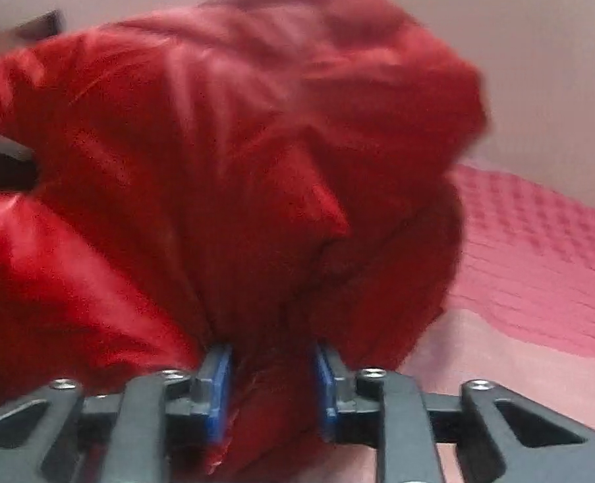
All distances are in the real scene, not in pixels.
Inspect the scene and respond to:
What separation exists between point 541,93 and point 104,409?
0.58 m

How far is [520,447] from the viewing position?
0.223 feet

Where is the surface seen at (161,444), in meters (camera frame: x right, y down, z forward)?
(-0.021, 0.031, 0.071)

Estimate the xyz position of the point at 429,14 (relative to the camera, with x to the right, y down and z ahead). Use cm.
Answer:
(15.9, -26.6, 53.3)

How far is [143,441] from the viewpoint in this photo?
7.0 cm

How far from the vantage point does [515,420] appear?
8.1 centimetres

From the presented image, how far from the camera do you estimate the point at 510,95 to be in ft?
1.75

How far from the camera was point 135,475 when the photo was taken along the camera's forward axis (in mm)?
62

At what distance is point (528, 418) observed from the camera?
7.9 cm

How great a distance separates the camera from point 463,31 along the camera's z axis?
52.7 centimetres

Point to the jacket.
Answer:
(200, 190)

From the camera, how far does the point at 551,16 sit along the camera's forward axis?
0.48 m
